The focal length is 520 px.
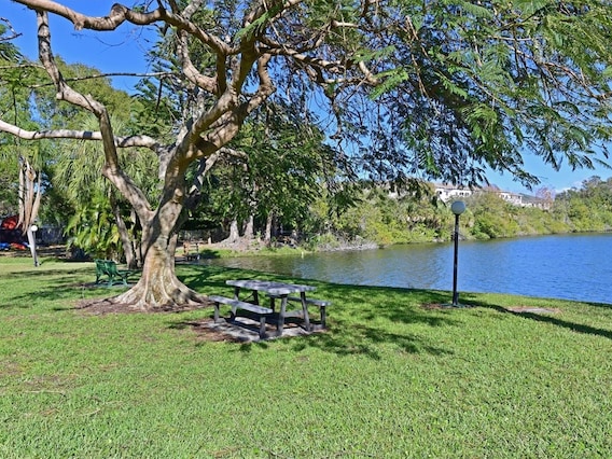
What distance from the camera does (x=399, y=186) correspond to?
8308 mm

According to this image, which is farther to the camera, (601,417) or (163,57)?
(163,57)

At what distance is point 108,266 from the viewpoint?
1177cm

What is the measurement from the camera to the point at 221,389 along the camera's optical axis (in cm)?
438

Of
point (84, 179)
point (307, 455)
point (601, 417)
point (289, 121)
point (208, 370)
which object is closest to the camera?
point (307, 455)

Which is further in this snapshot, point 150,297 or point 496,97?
point 150,297

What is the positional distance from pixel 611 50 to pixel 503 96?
0.82 m

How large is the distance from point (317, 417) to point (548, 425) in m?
1.60

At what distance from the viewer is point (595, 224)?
2875 inches

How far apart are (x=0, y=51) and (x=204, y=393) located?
7911mm

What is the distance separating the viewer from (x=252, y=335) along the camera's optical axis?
21.3 ft

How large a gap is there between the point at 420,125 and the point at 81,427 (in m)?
3.96

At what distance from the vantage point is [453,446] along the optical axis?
10.8ft

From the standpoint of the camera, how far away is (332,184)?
8.69 metres

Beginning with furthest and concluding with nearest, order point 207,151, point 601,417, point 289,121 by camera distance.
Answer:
point 289,121 → point 207,151 → point 601,417

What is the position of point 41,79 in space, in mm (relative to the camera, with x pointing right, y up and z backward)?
(-5507, 3129, -10770)

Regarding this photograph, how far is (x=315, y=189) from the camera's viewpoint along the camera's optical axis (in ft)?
31.3

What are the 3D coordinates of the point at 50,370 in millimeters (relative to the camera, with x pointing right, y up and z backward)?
(-2479, -1362, -5013)

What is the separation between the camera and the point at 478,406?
3996mm

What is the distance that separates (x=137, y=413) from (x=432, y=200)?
4.77 m

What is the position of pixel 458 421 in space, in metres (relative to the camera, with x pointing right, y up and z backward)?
(1.06, -1.34, -3.69)

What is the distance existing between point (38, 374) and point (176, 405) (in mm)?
1779
